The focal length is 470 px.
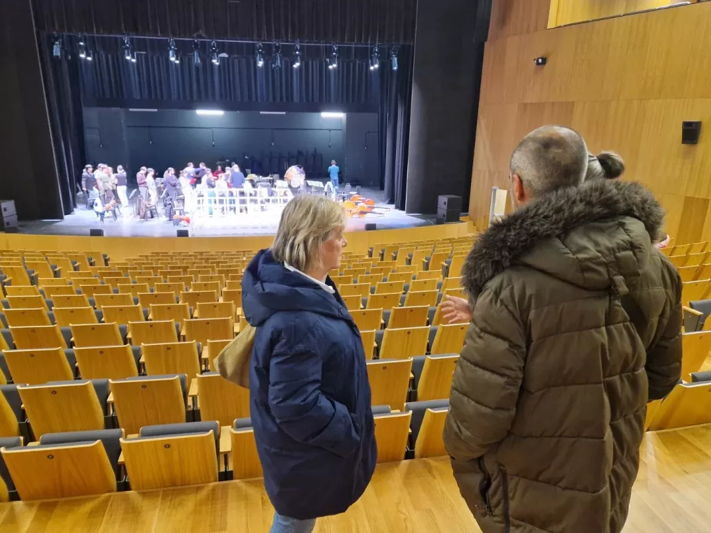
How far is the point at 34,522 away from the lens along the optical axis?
206cm

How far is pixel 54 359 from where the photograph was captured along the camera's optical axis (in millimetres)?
3143

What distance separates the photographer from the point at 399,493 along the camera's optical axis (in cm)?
236

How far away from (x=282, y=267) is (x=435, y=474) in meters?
1.72

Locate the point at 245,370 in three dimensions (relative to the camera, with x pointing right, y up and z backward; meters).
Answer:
(-0.36, -0.34, -1.51)

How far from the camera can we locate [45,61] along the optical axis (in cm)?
1273

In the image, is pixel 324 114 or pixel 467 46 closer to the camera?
pixel 467 46

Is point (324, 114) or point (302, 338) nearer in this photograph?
point (302, 338)

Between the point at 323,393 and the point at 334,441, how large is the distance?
0.46 feet

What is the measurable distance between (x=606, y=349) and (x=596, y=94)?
33.8 feet

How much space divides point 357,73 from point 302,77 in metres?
2.13

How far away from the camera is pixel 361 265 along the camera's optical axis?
793 centimetres

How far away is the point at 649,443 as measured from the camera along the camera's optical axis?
2721 mm

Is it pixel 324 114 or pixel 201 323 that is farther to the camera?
pixel 324 114

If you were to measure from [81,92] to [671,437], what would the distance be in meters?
19.0

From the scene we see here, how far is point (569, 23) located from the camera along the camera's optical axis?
34.7 ft

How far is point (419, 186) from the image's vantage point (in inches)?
572

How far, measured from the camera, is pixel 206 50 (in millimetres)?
16072

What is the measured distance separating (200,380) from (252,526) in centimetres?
92

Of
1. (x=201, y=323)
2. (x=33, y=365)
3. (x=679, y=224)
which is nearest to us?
(x=33, y=365)

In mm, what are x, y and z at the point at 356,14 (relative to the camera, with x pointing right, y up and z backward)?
(8, 6896, -13078)

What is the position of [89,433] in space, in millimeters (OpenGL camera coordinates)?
(-1353, -850, -2343)

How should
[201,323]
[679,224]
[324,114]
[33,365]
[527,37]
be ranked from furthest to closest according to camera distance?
[324,114] → [527,37] → [679,224] → [201,323] → [33,365]
